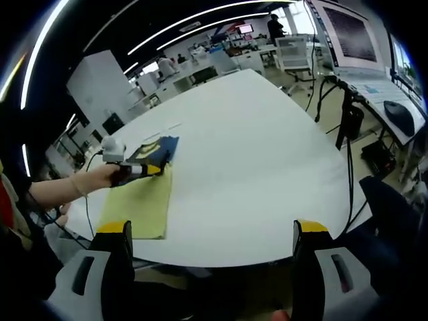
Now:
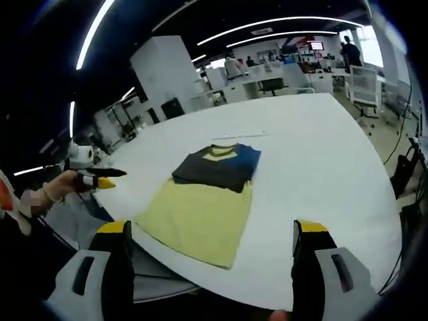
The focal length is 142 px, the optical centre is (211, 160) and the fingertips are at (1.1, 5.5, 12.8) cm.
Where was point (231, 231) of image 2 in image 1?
[159, 208]
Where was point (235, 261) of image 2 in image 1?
[167, 231]
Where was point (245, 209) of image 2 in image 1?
[168, 188]
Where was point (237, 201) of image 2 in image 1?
[160, 183]
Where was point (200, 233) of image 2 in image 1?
[138, 218]
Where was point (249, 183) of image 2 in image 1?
[168, 165]
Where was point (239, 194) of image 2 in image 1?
[161, 177]
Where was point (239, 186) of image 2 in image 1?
[161, 171]
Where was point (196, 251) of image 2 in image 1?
[138, 233]
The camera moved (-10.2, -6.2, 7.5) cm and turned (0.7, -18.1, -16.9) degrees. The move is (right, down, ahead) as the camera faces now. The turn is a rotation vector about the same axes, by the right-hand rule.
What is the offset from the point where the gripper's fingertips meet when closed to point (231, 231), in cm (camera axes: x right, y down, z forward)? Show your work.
In image 1: (159, 208)
Lens distortion: too large to triangulate
Depth ≈ 29.4 cm
Right of the camera ≈ 4.5 cm
Down from the camera ≈ 16.2 cm
Offset = (right, down, depth) − fingertips = (4.5, 16.2, 29.4) − (1.1, 5.5, 12.8) = (3.4, 10.7, 16.6) cm
Is that point where the fingertips would close? no
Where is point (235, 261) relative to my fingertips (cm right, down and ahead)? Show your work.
In image 1: (167, 231)
Lens distortion: too large to triangulate
Depth ≈ 23.2 cm
Right of the camera ≈ 4.8 cm
Down from the camera ≈ 20.6 cm
Offset = (right, down, depth) − fingertips = (4.8, 20.6, 23.2) − (1.1, 5.5, 12.8) = (3.7, 15.1, 10.4) cm
Is that point where the fingertips would close? no
